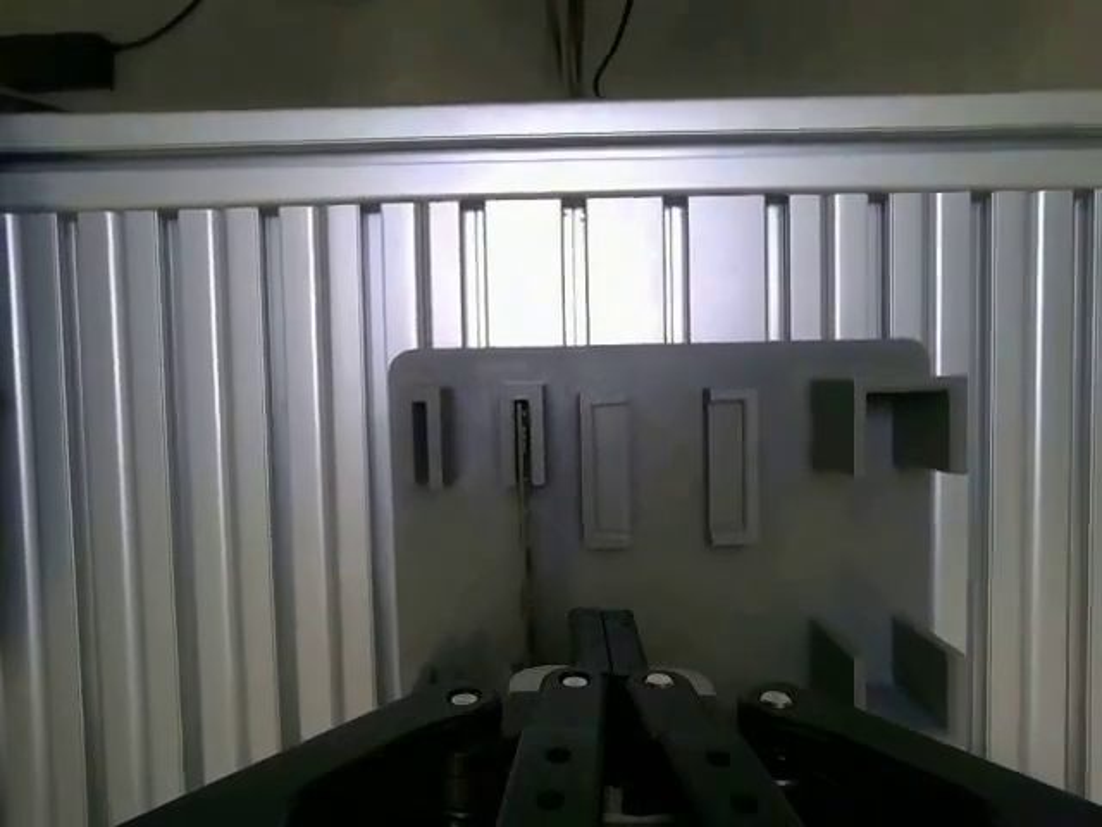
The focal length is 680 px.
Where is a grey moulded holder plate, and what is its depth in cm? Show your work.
Position in the image: (729, 491)
Edges: (396, 539), (930, 539)
Size in the image = 930 - 396 = 534 px
Physical size ≈ 20.7 cm
Distance from the camera = focal length · physical size / size in the image = 680 · 20.7 / 534 = 26.4 cm
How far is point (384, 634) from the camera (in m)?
0.27
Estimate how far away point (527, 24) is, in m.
1.10
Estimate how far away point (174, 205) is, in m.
0.27
